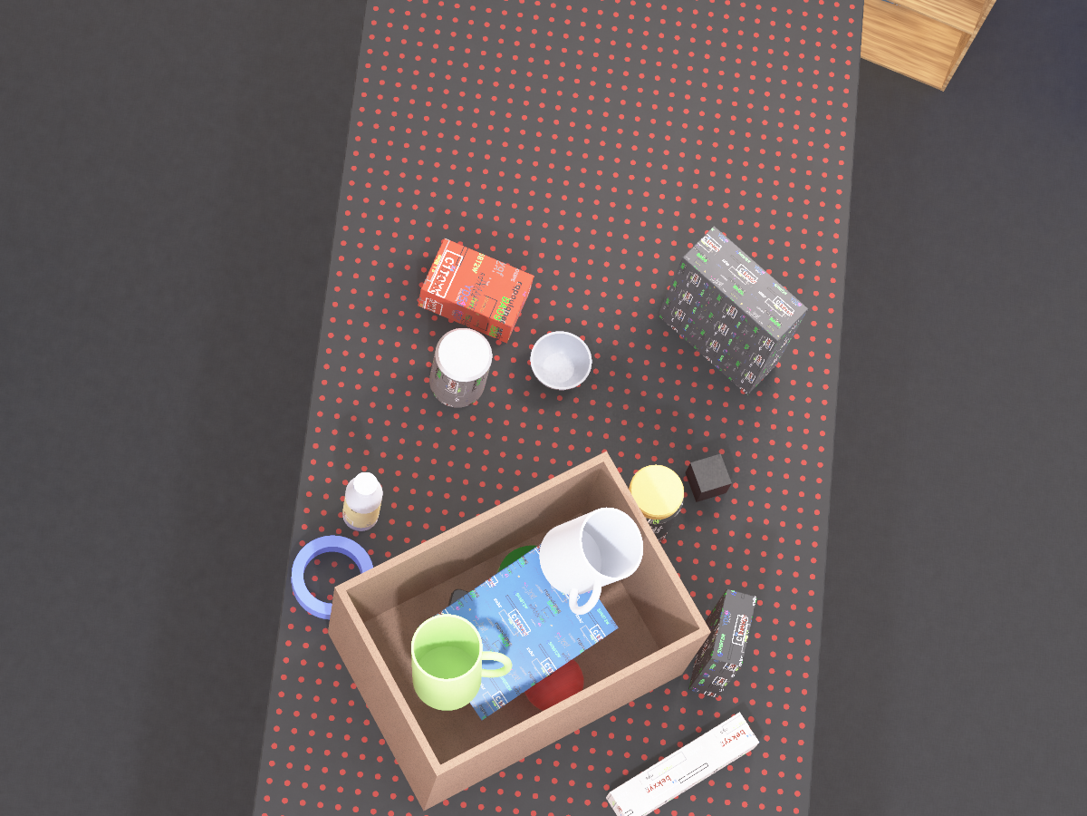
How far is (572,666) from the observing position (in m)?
3.38

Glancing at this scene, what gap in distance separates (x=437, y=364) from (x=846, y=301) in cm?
120.8

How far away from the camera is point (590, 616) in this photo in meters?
3.32

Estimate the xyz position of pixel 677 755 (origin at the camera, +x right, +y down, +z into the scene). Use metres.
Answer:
(0.169, 0.440, 3.388)

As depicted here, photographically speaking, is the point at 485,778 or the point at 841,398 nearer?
the point at 485,778

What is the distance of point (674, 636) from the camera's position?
3377 mm

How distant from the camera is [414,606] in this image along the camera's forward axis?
3450mm

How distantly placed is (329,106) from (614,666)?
1398 millimetres

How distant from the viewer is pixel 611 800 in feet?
11.07

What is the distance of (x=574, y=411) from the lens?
140.40 inches

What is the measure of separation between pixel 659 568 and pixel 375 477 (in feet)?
1.24

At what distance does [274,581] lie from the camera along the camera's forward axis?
419.8cm

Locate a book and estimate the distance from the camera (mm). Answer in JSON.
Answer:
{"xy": [526, 628], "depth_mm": 3318}

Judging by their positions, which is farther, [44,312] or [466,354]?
[44,312]

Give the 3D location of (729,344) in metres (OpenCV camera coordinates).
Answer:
(0.245, -0.084, 3.521)

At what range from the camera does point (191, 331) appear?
14.170 ft

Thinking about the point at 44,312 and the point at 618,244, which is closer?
the point at 618,244

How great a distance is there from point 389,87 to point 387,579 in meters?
0.77
